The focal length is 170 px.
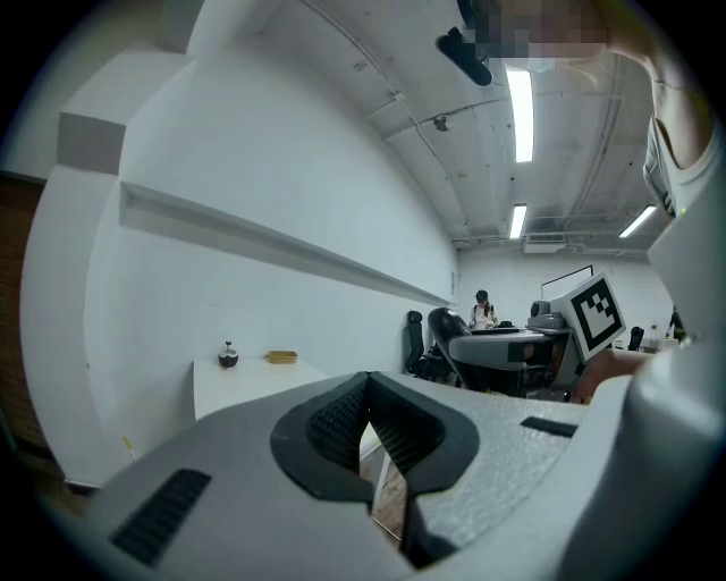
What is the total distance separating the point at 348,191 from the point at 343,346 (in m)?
1.286

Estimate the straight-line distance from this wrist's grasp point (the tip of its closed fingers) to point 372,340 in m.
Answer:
1.700

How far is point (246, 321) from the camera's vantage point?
0.849 metres

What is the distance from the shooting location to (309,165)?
969mm

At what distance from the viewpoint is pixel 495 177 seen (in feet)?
6.766

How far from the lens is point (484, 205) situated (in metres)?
2.745

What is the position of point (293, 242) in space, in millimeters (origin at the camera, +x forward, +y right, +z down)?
(1008, -451, -287)

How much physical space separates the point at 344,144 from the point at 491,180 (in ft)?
8.153

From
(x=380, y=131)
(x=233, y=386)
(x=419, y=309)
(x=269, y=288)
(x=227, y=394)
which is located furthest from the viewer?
(x=419, y=309)

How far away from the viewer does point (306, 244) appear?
1029 mm

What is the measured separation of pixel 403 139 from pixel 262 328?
2442 mm

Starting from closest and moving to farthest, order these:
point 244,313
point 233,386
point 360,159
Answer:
1. point 233,386
2. point 244,313
3. point 360,159

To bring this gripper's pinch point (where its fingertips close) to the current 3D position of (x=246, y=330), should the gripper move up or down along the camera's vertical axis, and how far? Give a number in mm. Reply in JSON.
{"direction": "down", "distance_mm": 190}

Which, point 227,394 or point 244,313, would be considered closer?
point 227,394

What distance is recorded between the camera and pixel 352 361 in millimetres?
1504

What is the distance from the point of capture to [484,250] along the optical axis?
403.5 centimetres

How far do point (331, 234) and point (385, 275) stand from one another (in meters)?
0.740

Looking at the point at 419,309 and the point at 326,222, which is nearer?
the point at 326,222

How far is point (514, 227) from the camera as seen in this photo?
2425 mm

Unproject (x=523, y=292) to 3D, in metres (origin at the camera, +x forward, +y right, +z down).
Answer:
(3.371, 3.923, 0.104)

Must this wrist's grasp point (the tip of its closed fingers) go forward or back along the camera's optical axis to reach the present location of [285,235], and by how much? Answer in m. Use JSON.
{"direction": "forward", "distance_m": 0.785}

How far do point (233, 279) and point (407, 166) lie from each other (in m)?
2.494

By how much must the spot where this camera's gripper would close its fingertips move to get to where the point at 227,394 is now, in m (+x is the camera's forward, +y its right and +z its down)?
(0.352, -0.507, 0.333)

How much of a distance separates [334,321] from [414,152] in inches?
89.65

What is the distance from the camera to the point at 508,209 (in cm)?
262.3

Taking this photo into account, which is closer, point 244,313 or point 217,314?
point 217,314

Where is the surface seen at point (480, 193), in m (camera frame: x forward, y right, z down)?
(2.489, 2.043, -1.684)
